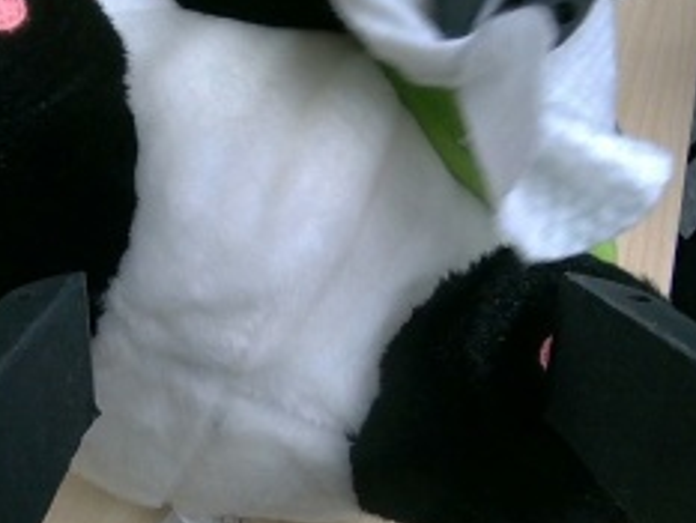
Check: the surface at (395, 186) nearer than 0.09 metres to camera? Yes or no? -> No.
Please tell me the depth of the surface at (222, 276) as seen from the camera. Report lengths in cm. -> 11.0 centimetres, roughly.
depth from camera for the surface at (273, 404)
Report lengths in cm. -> 11.9 centimetres or so.
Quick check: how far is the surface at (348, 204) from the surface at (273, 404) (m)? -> Straight line: 0.039 metres.
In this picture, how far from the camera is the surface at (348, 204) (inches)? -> 4.5 inches.
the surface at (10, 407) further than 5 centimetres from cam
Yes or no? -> Yes.
